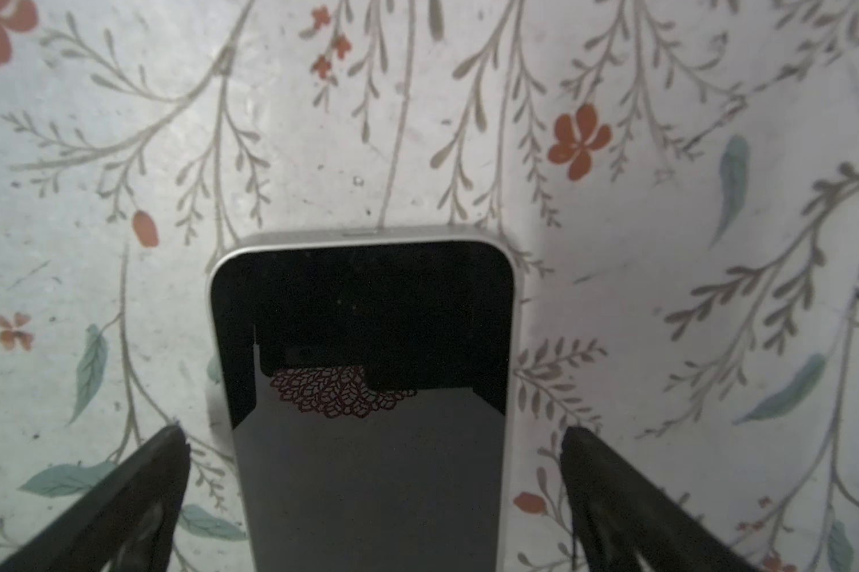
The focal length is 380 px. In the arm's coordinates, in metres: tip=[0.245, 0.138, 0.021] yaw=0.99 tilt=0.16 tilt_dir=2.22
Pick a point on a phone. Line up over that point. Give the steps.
Phone: at (366, 371)
Where the gripper would land: (377, 415)
Offset right in the picture ≈ -0.003 m
Offset up in the picture ≈ 0.014 m
Picture right, in the arm's axes = (cos(yaw), sin(yaw)) = (cos(0.99), sin(0.99)) = (0.549, 0.836)
Picture up, in the arm's axes = (-sin(yaw), cos(yaw)) = (-0.836, 0.549)
Move = offset right * picture right + offset up * picture up = -0.003 * (0.549, 0.836) + 0.014 * (-0.836, 0.549) = (-0.013, 0.005) m
New position = tip + move = (0.245, 0.138) + (-0.013, 0.005) = (0.232, 0.143) m
Distance to move = sqrt((-0.013)^2 + 0.005^2) = 0.014 m
Lined up before the move (within 0.02 m)? 0.014 < 0.02, so yes
